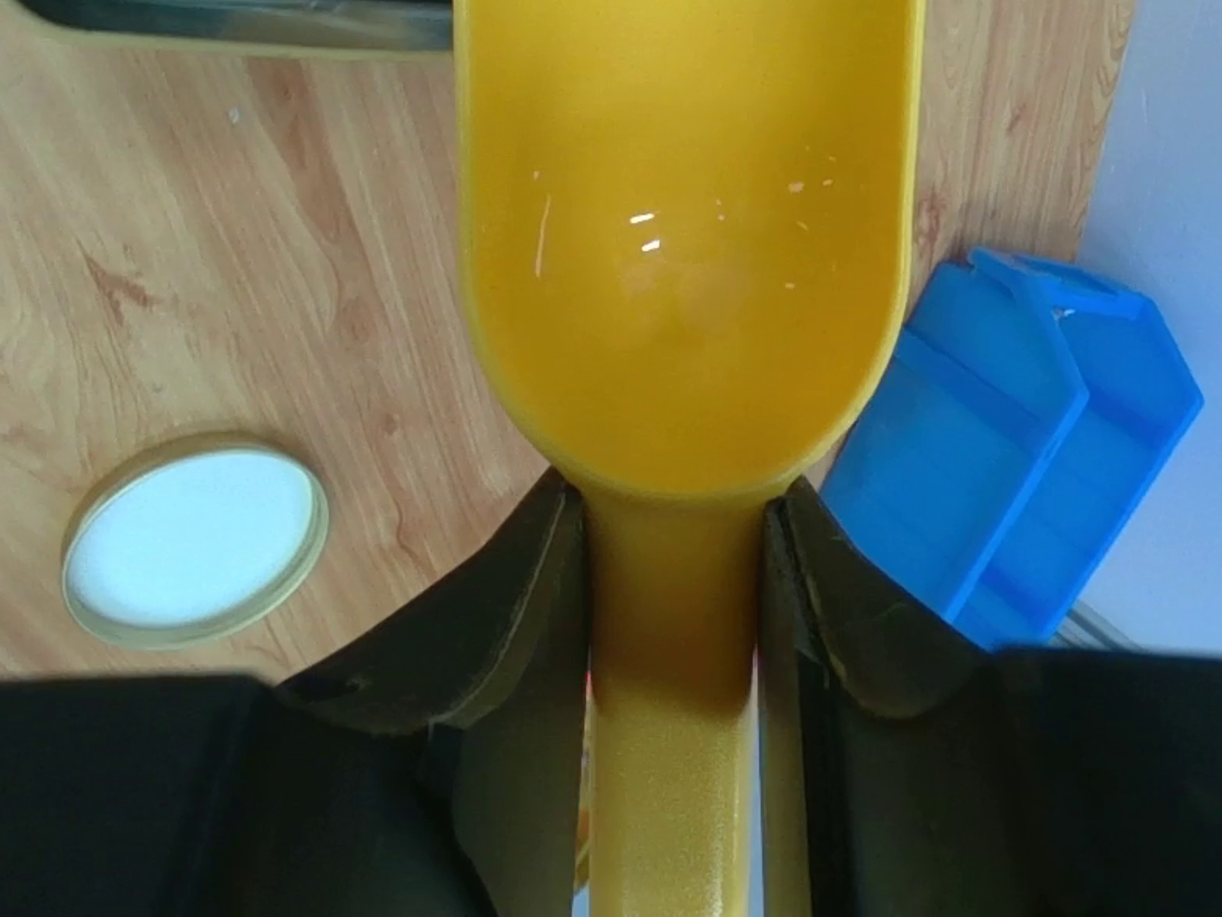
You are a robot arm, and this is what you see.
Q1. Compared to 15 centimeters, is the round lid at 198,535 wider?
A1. No

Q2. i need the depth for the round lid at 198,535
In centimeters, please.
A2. Its depth is about 34.5 centimeters.

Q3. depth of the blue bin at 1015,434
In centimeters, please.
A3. I'd say 49.6 centimeters.

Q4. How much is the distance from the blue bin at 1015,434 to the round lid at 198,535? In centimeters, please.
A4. The distance is about 36.7 centimeters.

